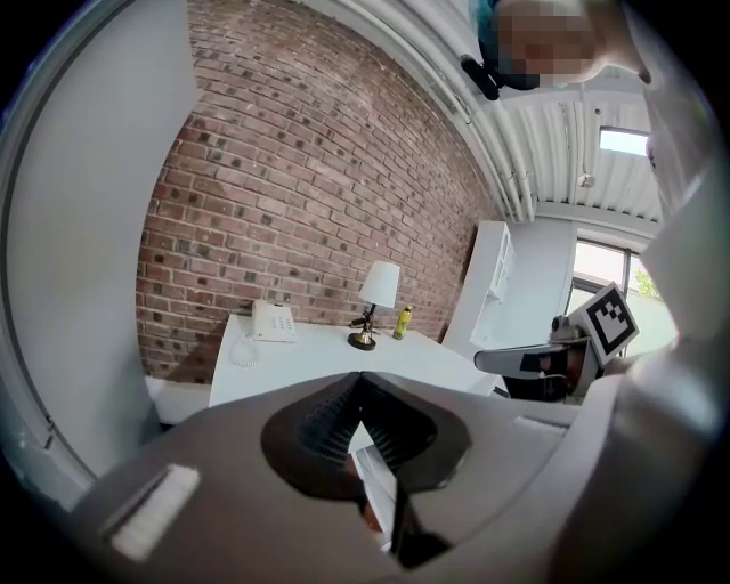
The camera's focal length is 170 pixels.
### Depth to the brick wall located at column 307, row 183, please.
64 cm

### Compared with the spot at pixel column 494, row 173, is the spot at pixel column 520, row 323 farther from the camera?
Yes

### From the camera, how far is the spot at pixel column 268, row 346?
51 cm

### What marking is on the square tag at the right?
It has a black and white blocky pattern, like a fiducial marker.

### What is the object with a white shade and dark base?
It is a table lamp.

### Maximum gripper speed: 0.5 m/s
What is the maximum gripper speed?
The maximum gripper speed is 0.5 m/s.

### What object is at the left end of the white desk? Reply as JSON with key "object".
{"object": "telephone"}

